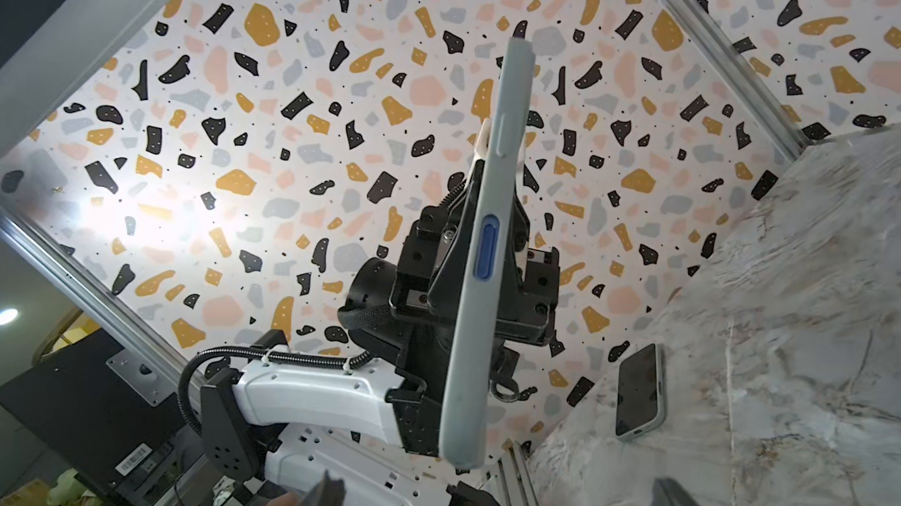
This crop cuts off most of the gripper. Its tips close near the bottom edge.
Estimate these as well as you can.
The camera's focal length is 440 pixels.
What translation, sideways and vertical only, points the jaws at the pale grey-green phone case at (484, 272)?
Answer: The in-plane displacement between the gripper axis and the pale grey-green phone case at (484, 272) amounts to 2 mm to the left and 21 mm up.
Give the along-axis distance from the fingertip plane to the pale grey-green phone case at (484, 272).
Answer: Measured along the approach axis, the fingertips are short of the pale grey-green phone case at (484, 272) by 57 mm.
